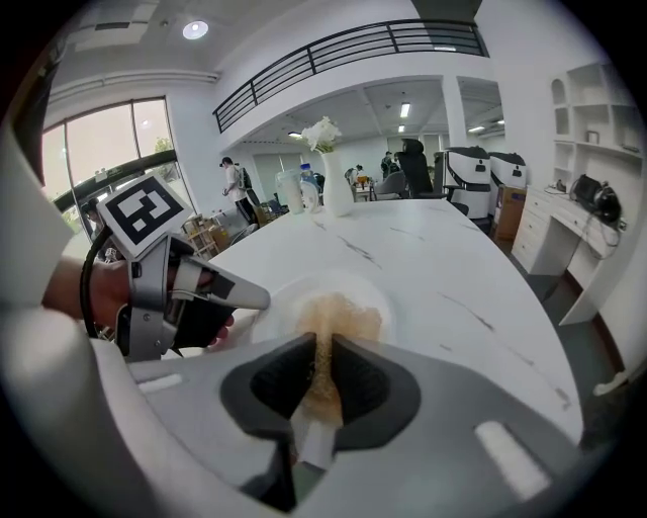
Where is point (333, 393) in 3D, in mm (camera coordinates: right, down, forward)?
(7, 97, 89)

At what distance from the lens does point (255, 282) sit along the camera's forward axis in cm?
25.8

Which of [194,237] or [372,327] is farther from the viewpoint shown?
[194,237]

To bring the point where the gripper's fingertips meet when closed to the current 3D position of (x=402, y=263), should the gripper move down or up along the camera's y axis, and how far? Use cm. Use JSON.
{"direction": "up", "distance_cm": 4.5}

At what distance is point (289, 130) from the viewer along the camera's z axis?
3.868m

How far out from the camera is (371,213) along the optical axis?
469 mm

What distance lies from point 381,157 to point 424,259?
21.981ft

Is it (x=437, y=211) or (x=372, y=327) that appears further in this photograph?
(x=437, y=211)

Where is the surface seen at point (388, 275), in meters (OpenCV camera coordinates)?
(0.092, 0.024, 0.206)

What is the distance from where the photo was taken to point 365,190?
2831mm

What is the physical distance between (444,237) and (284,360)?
343 millimetres

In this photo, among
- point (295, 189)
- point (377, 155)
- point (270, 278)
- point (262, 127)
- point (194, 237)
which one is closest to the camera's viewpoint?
point (270, 278)

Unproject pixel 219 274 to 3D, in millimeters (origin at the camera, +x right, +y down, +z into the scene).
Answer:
(-98, 15, 127)

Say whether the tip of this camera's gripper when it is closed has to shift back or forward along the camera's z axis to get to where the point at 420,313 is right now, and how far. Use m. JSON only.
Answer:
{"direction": "forward", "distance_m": 0.036}

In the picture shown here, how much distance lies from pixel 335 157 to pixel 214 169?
4853 millimetres

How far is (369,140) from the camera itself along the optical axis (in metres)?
4.937

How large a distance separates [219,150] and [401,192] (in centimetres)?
493.2

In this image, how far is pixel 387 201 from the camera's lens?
22.62 inches

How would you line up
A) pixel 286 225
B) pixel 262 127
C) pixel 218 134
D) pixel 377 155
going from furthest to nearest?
pixel 377 155
pixel 218 134
pixel 262 127
pixel 286 225

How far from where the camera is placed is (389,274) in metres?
0.207

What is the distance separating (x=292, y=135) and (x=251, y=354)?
5452mm

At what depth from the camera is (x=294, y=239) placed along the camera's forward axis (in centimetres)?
40.4

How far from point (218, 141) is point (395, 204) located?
211.32 inches

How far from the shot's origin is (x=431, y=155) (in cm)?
467.6

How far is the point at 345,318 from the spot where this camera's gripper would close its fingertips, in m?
0.026

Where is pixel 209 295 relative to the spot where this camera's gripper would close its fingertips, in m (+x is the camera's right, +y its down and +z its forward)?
(-0.098, -0.019, 0.013)

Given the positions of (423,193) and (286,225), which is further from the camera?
(423,193)
